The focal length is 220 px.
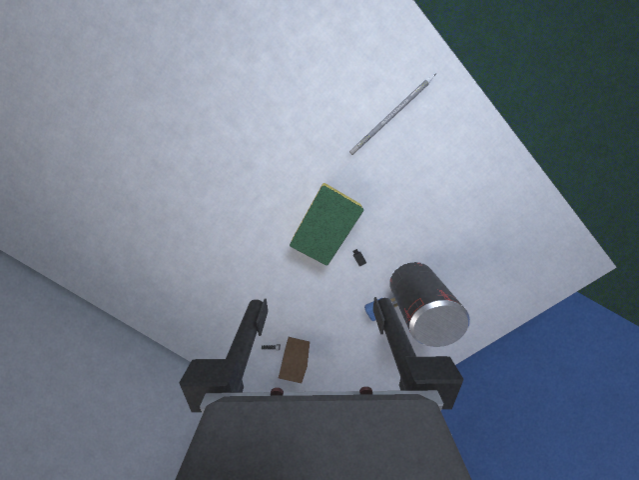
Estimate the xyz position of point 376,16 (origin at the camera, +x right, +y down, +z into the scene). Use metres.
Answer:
(0.066, -0.258, 0.255)

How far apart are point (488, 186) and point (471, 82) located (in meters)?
0.137

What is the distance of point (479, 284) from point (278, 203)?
1.194 feet

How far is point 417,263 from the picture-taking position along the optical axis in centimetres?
35.7

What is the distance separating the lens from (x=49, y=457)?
1.042ft

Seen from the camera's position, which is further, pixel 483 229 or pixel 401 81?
pixel 483 229

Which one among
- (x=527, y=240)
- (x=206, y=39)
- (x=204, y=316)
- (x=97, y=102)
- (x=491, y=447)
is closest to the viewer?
(x=206, y=39)

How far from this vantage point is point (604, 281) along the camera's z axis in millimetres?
1299

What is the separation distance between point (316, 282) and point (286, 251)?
0.077m

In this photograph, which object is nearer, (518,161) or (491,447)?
(518,161)

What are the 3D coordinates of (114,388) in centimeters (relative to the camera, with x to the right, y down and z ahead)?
(-38.2, 27.6, 41.2)

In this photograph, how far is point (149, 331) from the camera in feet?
1.477

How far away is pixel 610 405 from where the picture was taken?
0.451 meters

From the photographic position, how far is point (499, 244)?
349mm

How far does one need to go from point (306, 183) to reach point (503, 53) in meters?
1.226

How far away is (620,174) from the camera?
3.560ft

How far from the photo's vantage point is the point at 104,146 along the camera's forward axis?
0.321 meters
